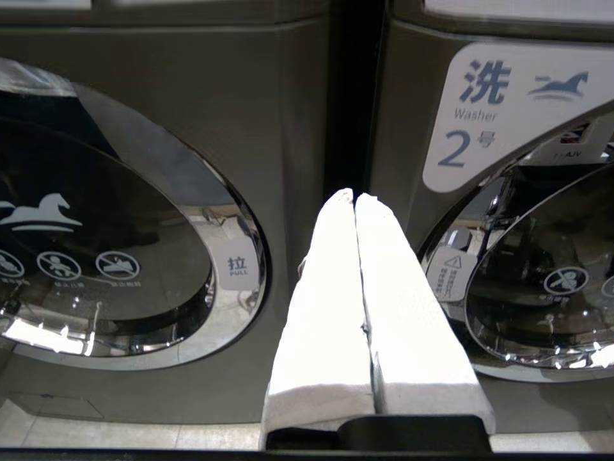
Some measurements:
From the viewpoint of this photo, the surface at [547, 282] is 54 cm away.
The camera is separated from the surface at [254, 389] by 81 cm.
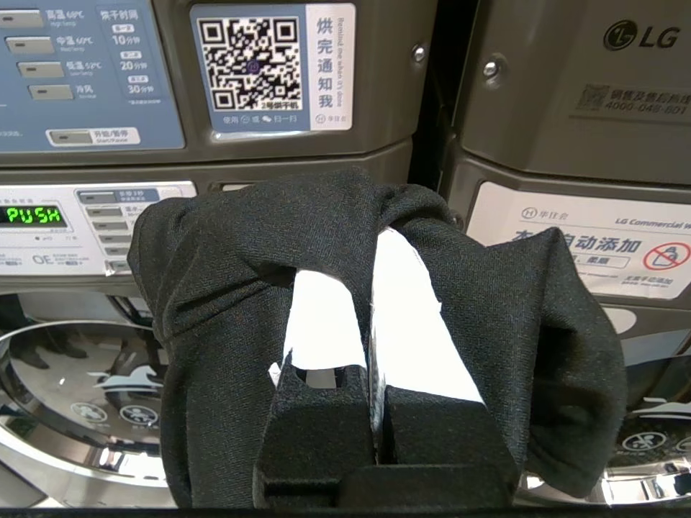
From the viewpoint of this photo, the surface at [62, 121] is 31 cm away.
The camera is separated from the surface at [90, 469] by 76 cm.
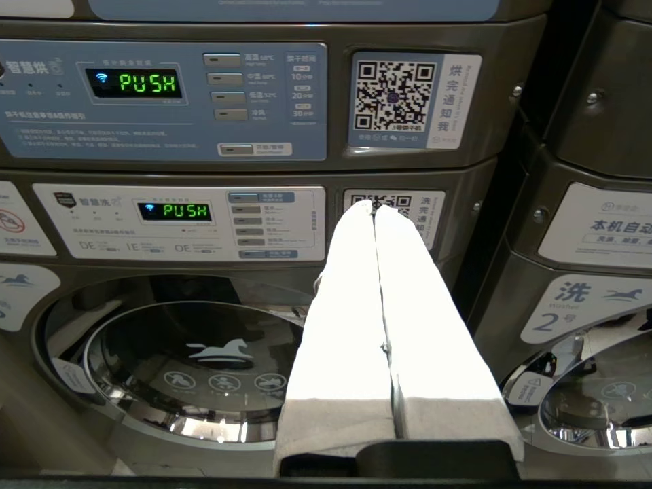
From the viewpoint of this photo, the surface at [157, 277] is 55 cm away.
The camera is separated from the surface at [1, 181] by 44 cm.
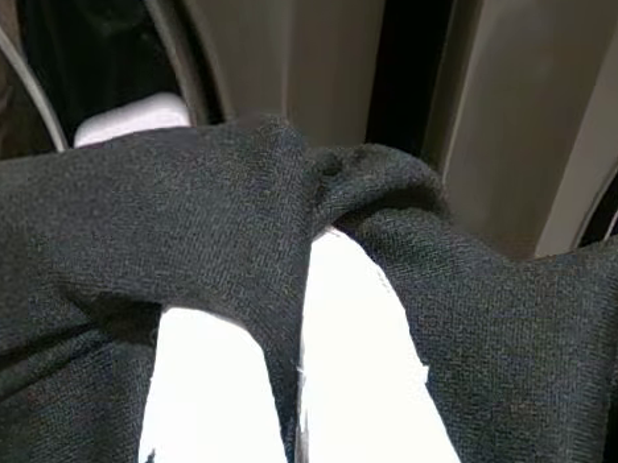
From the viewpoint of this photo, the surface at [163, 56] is 35 cm away.
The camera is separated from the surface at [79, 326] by 13 cm.
